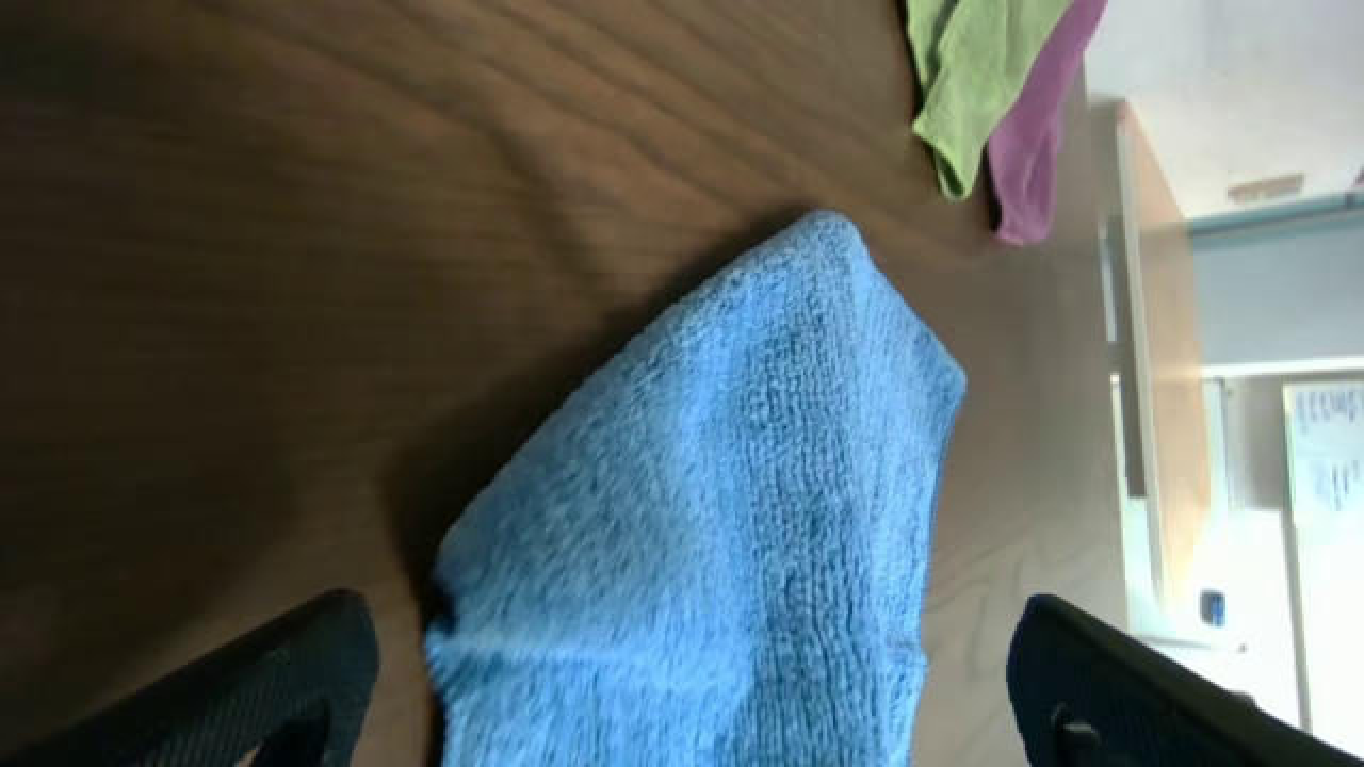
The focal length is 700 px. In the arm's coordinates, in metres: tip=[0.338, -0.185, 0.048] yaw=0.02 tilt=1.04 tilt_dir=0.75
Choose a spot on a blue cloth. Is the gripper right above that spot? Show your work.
Blue cloth: pixel (685, 557)
Going straight down, the gripper lands at: (459, 592)
Offset right in the image ≈ 0.059 m
Offset up in the image ≈ 0.003 m
Image right, in the arm's axes = (cos(yaw), sin(yaw)) = (cos(0.02), sin(0.02)) = (1.000, 0.020)
Image up, in the arm's axes = (-sin(yaw), cos(yaw)) = (-0.020, 1.000)
Move = offset right × image right + offset up × image up = 0.059 × (1.000, 0.020) + 0.003 × (-0.020, 1.000) = (0.059, 0.004) m
Goal = tip + move = (0.338, -0.185) + (0.059, 0.004) = (0.397, -0.181) m
Length of the move = √(0.059² + 0.004²) = 0.059 m
Lined up (within 0.02 m)? 0.059 ≥ 0.02, so no
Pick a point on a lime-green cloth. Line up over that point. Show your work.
Lime-green cloth: pixel (977, 39)
Going straight down, the gripper lands at: (459, 592)
Offset right in the image ≈ 0.306 m
Offset up in the image ≈ 0.277 m
Image right, in the arm's axes = (cos(yaw), sin(yaw)) = (cos(0.02), sin(0.02)) = (1.000, 0.020)
Image up, in the arm's axes = (-sin(yaw), cos(yaw)) = (-0.020, 1.000)
Move = offset right × image right + offset up × image up = 0.306 × (1.000, 0.020) + 0.277 × (-0.020, 1.000) = (0.300, 0.283) m
Goal = tip + move = (0.338, -0.185) + (0.300, 0.283) = (0.638, 0.098) m
Length of the move = √(0.300² + 0.283²) = 0.412 m
Lined up to begin with (within 0.02 m)? 0.412 ≥ 0.02, so no
